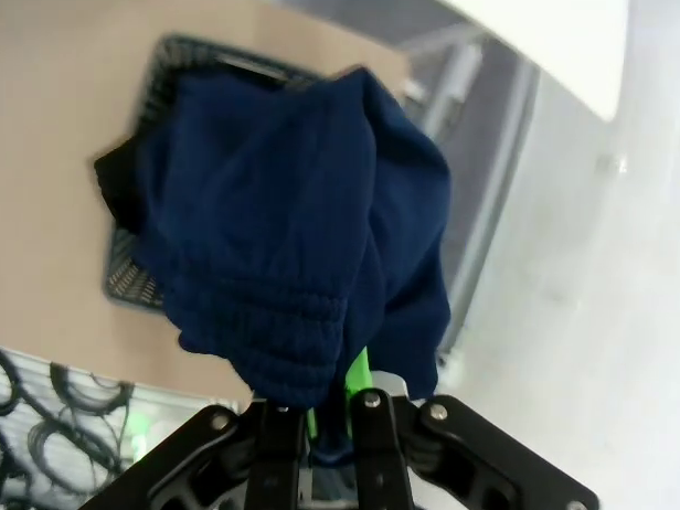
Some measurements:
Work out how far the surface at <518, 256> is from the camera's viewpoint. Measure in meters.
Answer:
1.59
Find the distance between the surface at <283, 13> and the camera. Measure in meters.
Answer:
0.49
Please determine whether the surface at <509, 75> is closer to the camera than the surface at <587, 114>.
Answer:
no
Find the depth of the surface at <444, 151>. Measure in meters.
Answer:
1.63
